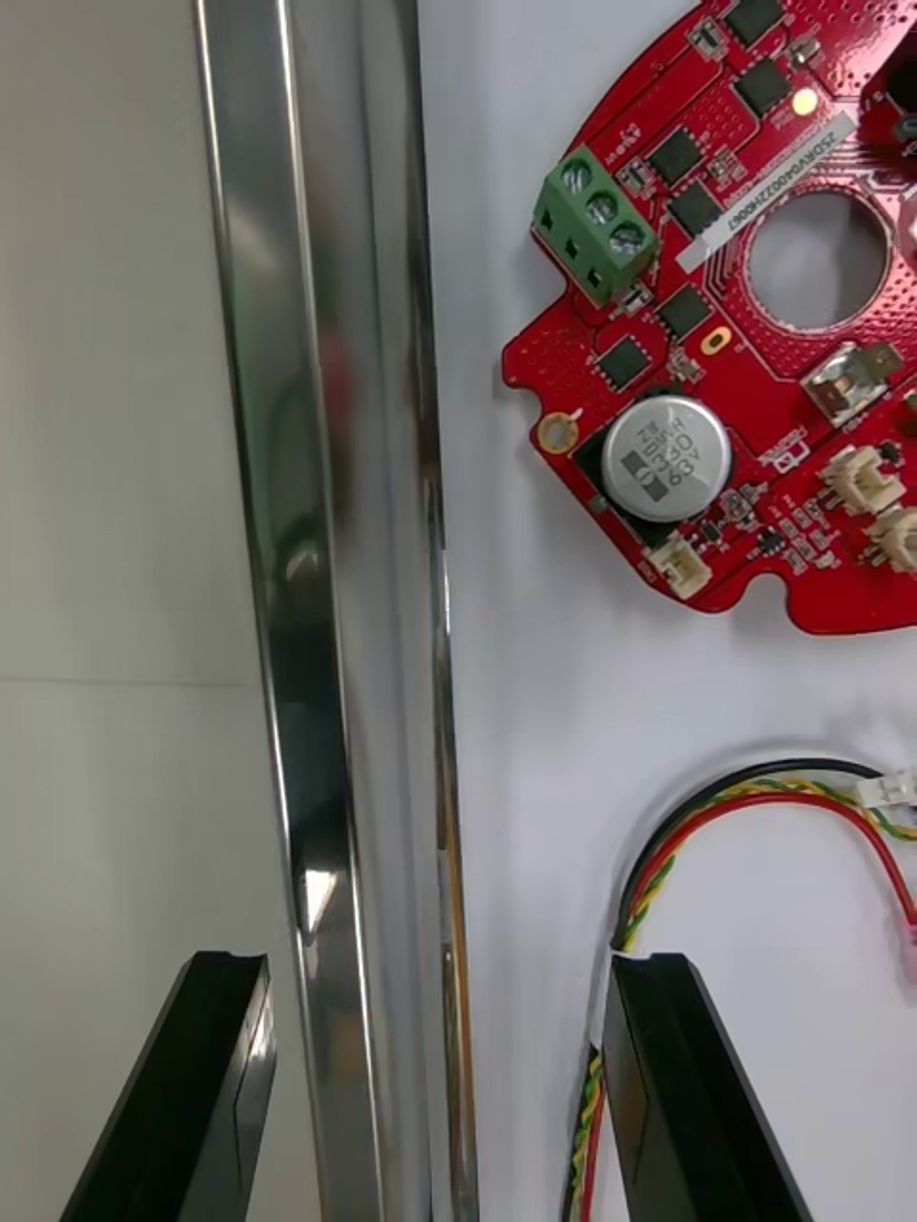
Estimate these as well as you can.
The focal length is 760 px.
distance from camera to the green connector seen at <577, 210>: 9 cm
dist the green connector seen at <577, 210> to the circuit board seen at <667, 163>: 2 cm
